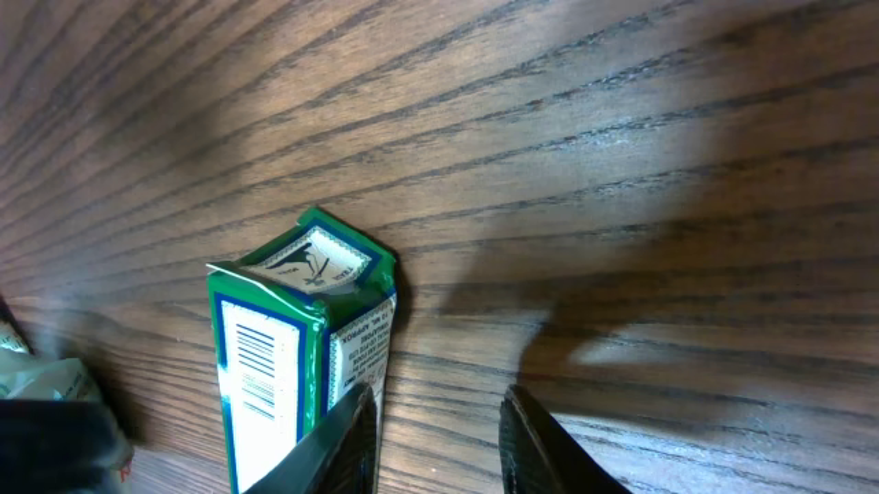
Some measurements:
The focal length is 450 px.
fingertips to the black barcode	Left 3 centimetres, then up 2 centimetres, then back 0 centimetres
lateral and vertical gripper move to the teal packet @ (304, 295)	Left 2 centimetres, then up 3 centimetres
